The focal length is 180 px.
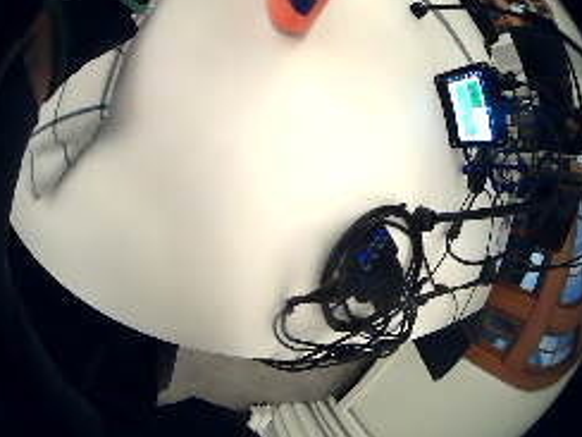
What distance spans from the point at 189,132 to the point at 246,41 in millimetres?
109

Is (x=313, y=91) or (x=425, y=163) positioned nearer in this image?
(x=313, y=91)

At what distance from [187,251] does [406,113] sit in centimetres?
31.2

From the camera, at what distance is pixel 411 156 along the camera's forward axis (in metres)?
0.205

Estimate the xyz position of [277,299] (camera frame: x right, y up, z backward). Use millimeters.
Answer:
(-14, -86, -182)

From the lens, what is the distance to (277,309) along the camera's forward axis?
183 mm

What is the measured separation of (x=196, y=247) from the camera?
0.155 m

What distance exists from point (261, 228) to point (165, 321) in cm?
15.3

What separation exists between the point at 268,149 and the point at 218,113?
0.184 feet

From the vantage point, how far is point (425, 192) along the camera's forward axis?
0.727ft

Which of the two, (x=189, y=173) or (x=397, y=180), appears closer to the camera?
(x=189, y=173)

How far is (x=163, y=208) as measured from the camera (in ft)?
0.459

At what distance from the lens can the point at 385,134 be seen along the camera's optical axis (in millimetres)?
186

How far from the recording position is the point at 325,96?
0.158 m

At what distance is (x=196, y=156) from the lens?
139mm

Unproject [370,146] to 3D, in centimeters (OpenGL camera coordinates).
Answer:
(9.1, 8.0, -18.3)

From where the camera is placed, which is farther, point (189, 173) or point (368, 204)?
point (368, 204)

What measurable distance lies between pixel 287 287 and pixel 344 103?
0.674 ft

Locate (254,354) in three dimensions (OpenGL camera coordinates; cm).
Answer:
(-4.4, -16.3, -18.4)

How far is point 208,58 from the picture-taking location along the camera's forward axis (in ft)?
0.387

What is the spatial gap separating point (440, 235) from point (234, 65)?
1.229 feet
